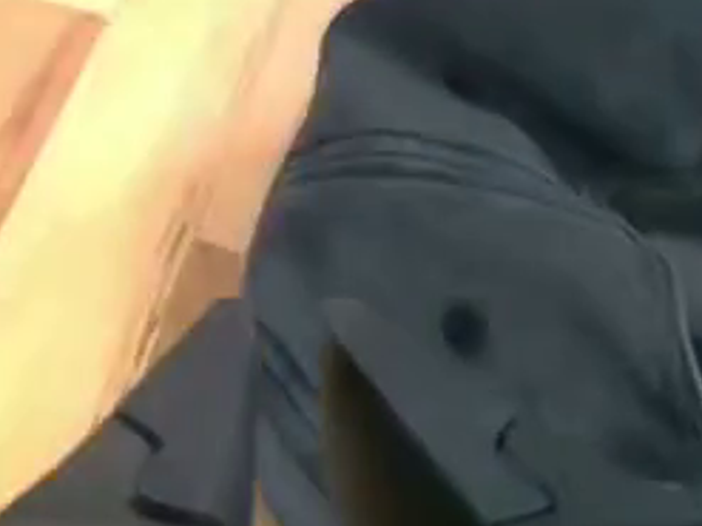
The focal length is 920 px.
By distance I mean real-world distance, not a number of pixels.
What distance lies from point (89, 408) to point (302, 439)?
0.147 ft

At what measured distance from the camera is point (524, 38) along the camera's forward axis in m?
0.21

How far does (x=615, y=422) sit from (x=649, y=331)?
2.0 cm

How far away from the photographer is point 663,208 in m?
0.22

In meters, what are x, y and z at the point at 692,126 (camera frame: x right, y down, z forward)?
(0.073, -0.030, 0.213)

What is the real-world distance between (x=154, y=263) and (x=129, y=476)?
148 millimetres

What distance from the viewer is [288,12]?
0.819 ft

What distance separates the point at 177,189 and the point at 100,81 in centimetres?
3.8

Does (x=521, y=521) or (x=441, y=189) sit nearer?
(x=521, y=521)

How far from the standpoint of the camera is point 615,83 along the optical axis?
0.21 metres

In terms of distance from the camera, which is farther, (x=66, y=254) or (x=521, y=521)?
(x=66, y=254)

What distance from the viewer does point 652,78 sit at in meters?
0.21

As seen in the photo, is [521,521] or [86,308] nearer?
[521,521]

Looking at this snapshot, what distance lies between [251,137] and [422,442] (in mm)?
166

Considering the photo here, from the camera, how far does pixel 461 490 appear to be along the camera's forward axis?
6.6 cm

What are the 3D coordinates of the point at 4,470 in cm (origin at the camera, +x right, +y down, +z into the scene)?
(-7.0, 4.2, 18.2)

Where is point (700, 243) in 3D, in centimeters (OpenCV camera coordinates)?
(7.6, -0.5, 21.7)

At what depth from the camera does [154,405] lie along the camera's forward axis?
0.07 meters

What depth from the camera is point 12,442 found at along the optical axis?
18.5 centimetres

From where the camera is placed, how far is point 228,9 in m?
0.25
